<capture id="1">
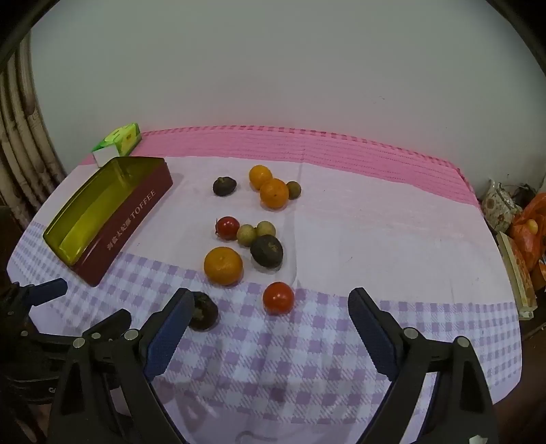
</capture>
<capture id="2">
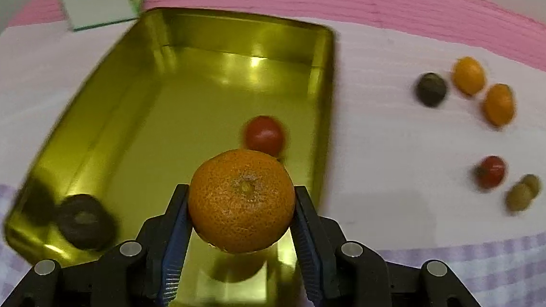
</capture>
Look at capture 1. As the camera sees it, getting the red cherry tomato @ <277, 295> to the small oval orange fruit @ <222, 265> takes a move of 5.5 centimetres to the left, 2.5 centimetres up and 1.5 centimetres forward.
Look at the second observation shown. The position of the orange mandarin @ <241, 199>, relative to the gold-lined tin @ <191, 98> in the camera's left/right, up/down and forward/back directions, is 4.2 centimetres to the right, 4.3 centimetres down and 15.2 centimetres back.
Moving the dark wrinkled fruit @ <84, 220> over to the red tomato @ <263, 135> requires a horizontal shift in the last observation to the right.
